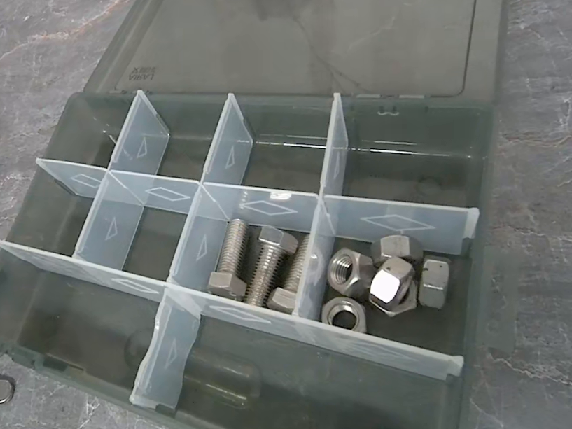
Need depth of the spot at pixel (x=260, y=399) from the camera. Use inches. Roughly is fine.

11 inches or so.

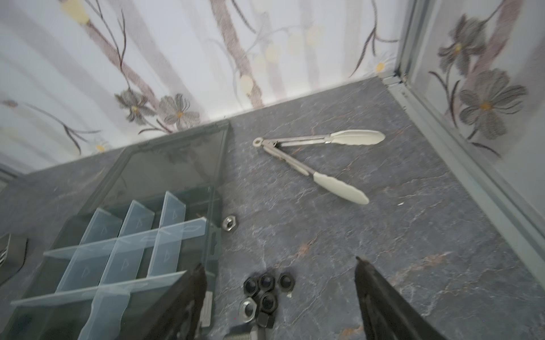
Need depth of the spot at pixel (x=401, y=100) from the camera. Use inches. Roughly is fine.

17 inches or so.

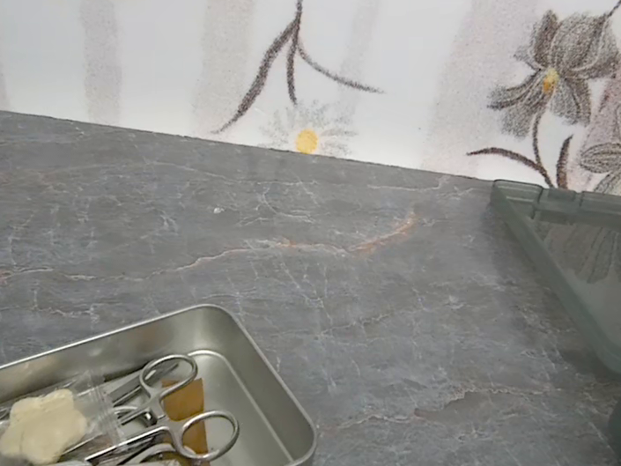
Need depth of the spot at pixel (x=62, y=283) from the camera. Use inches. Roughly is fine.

12 inches or so.

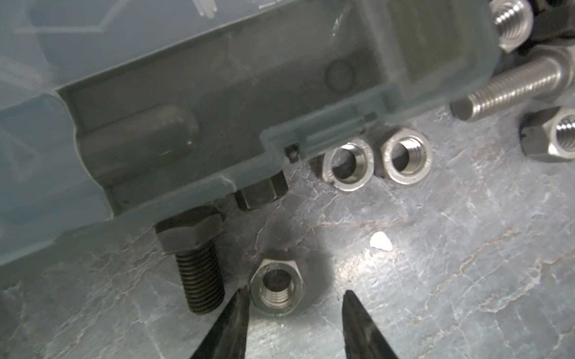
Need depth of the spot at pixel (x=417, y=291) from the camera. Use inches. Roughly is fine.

4 inches or so.

